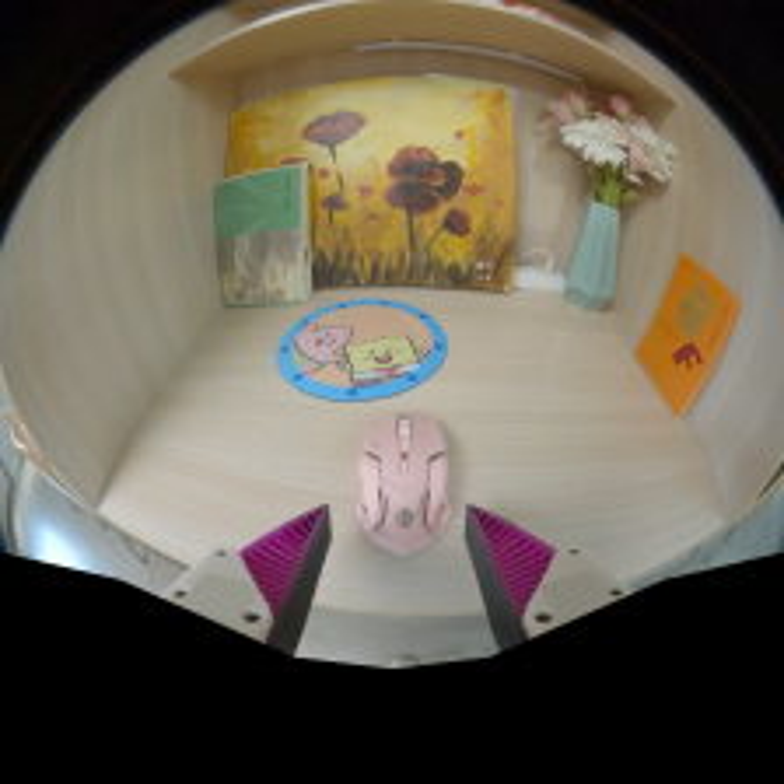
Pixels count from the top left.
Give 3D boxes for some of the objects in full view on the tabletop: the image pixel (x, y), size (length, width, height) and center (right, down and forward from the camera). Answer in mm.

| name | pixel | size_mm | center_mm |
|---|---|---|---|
| pink computer mouse | [404, 460] | [108, 62, 40] | [9, 66, 220] |

